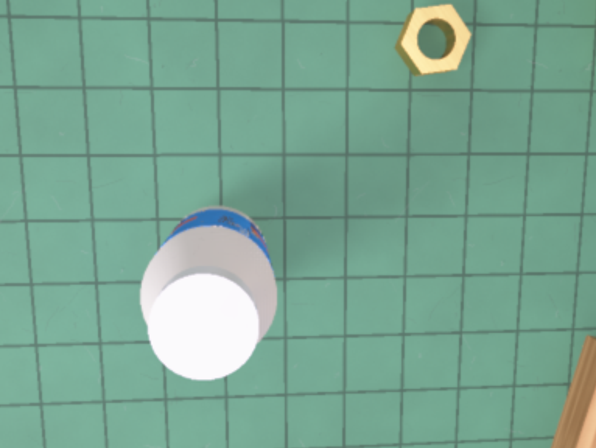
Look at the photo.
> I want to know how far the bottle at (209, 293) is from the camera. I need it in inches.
7.3 in
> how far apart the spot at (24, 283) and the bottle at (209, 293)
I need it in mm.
149 mm
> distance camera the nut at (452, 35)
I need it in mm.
293 mm
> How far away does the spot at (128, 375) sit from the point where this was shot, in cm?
30.8 cm
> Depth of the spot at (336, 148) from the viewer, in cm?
30.4 cm
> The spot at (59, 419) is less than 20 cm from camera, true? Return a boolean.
false
